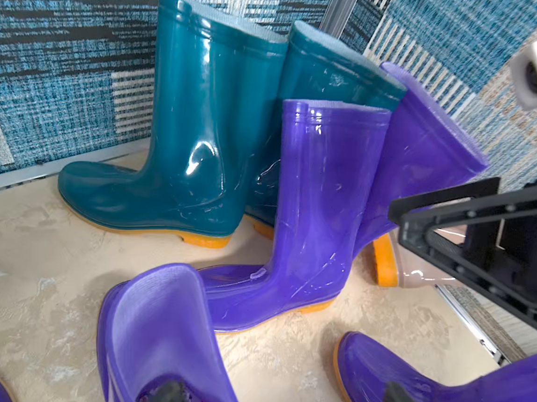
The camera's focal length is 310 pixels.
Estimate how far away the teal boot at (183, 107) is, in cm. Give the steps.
True size: about 27.3 cm
Opposite edges: (137, 230), (219, 11)
Size in the image = sqrt((219 - 137)^2 + (230 - 11)^2) = 234 px
Distance from the camera = focal length * true size / size in the image = 310 * 27.3 / 234 = 36.2 cm
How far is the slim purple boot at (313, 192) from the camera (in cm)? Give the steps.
True size: about 28.1 cm
Opposite edges: (247, 328), (357, 105)
Size in the image = sqrt((357 - 247)^2 + (328 - 105)^2) = 249 px
Distance from the camera = focal length * true size / size in the image = 310 * 28.1 / 249 = 35.0 cm
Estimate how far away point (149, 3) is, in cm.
40.9
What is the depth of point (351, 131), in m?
0.354
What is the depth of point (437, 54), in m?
0.529
